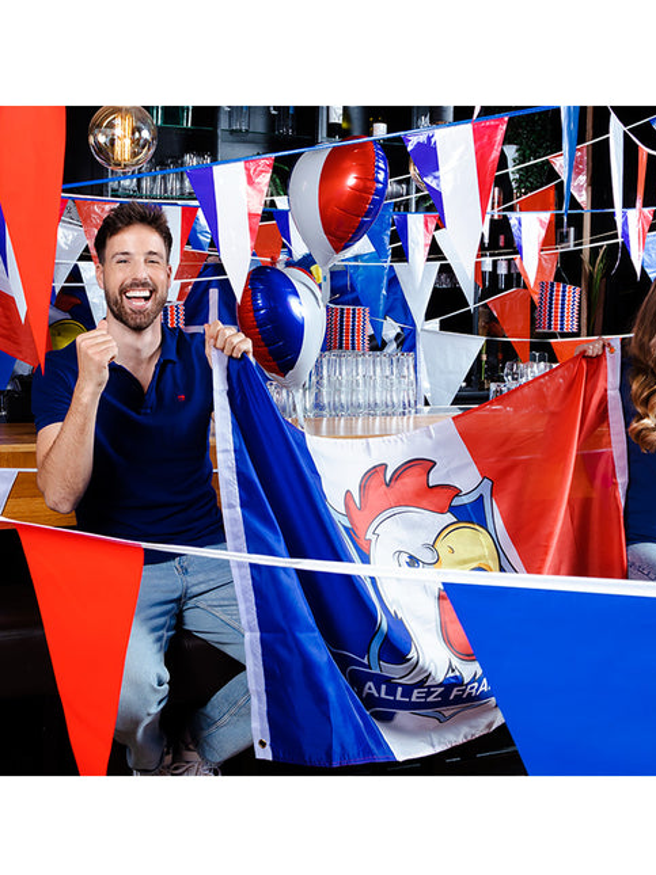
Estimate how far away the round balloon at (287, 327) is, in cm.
290.4
